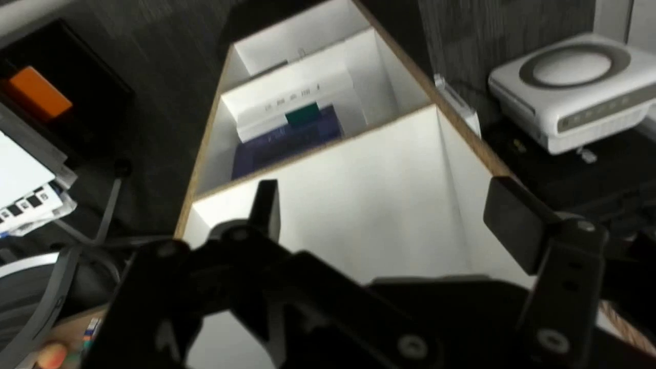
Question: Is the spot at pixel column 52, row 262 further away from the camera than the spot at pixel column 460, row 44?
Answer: No

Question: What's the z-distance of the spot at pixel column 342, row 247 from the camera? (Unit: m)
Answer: Approx. 0.49 metres

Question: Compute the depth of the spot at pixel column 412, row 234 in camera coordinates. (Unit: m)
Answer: Approx. 0.49 metres

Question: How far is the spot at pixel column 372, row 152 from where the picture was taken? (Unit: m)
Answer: Approx. 0.41 metres

